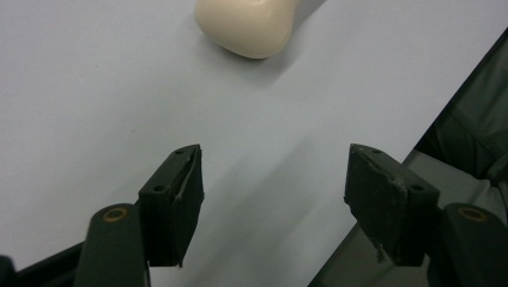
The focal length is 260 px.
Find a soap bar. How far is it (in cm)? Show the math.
Location: (247, 25)
Edge pixels: (201, 29), (291, 29)
Size in pixels = 291 - 201 = 90 px
Real size ≈ 4.5 cm
Depth = focal length × real size / size in pixels = 260 × 4.5 / 90 = 13.0 cm
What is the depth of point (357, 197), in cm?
8.9
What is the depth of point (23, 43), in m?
0.154
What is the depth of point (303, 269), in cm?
11.7
